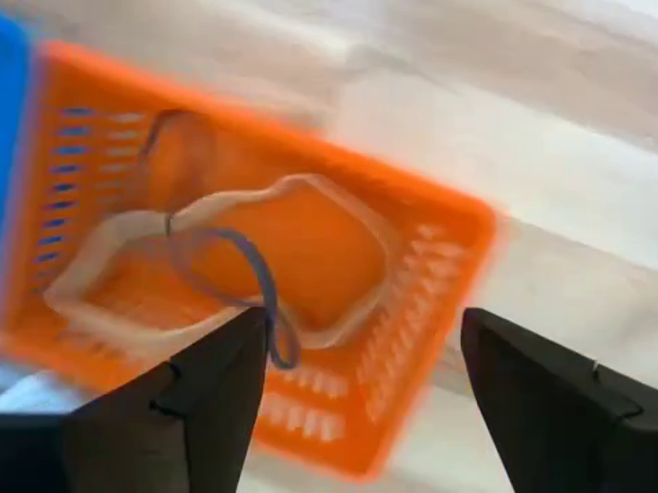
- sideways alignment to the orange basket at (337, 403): 0.5 cm to the left.
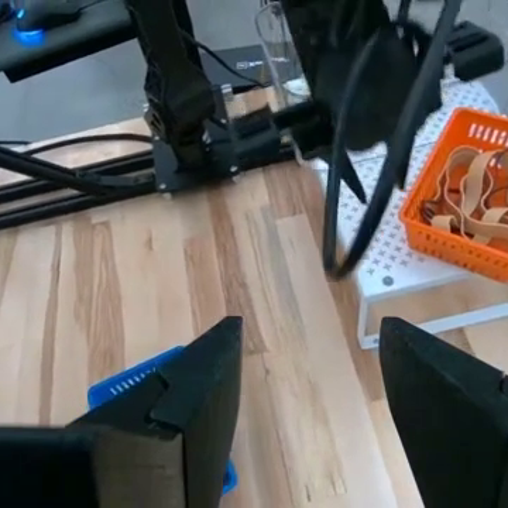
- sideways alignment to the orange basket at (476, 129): 19.4 cm to the right.
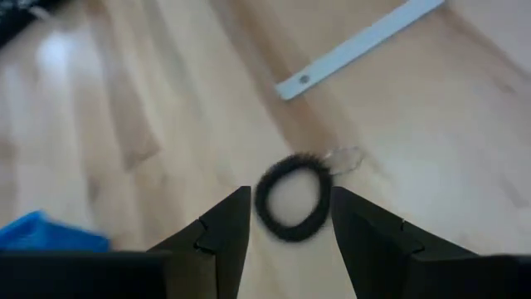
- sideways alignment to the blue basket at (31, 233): 16.9 cm to the left.
